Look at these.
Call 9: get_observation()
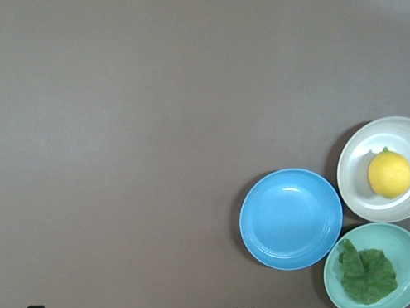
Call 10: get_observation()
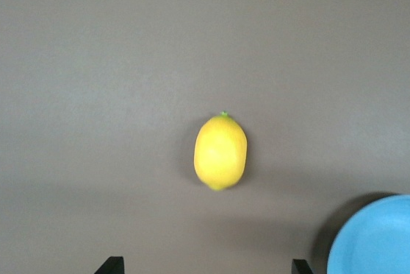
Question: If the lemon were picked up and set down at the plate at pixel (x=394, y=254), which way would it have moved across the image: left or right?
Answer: right

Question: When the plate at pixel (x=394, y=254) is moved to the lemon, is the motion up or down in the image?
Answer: up

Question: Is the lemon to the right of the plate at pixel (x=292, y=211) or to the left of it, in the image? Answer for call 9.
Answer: right

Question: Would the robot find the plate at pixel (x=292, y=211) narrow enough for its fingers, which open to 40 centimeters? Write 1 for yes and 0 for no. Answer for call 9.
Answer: 1

